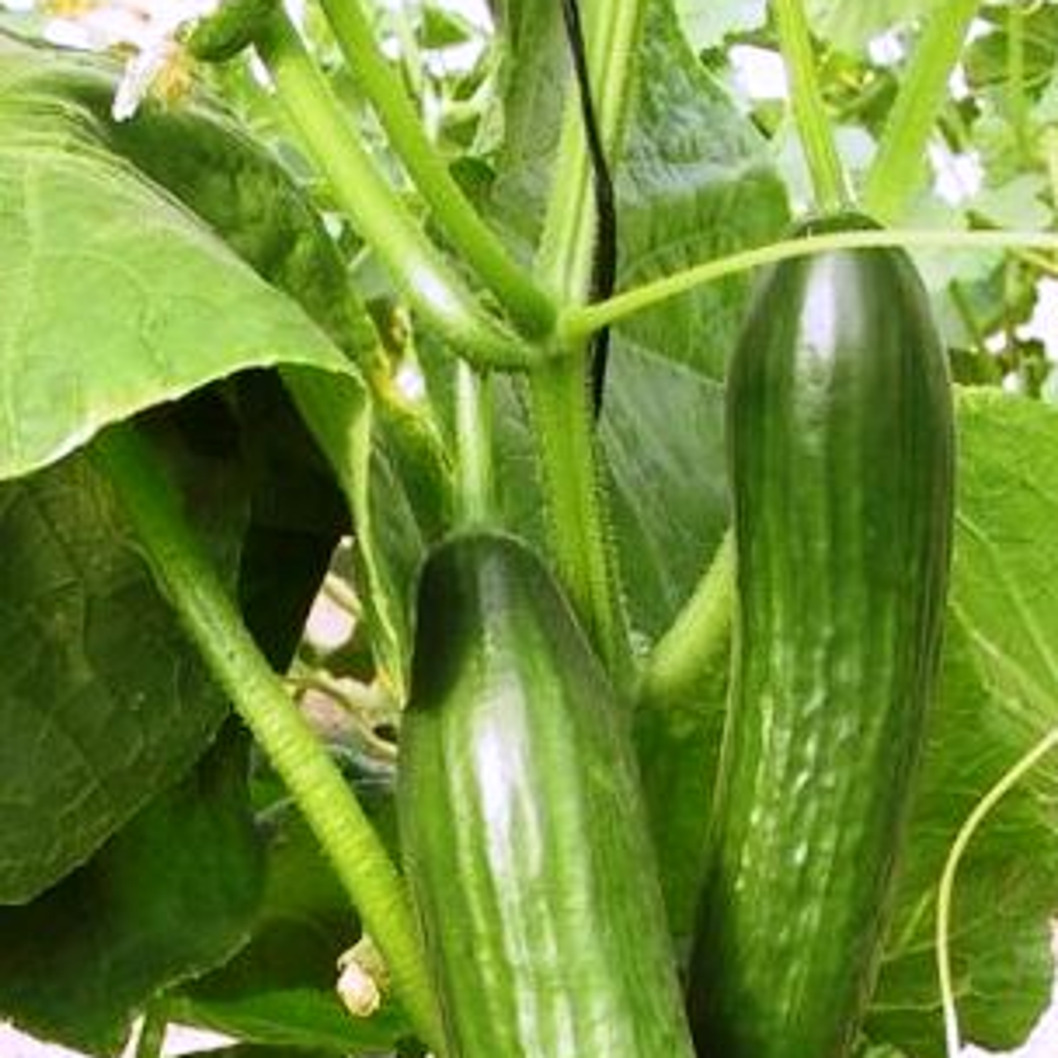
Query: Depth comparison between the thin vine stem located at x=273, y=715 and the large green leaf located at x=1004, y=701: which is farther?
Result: The large green leaf.
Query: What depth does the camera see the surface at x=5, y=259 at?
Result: 75.0 centimeters.
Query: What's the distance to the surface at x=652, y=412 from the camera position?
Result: 98.4 centimeters.
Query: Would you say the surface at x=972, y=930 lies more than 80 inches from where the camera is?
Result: No.
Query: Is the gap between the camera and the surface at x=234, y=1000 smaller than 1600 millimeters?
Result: Yes.
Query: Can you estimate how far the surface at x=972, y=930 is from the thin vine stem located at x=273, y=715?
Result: 24.4 centimeters.
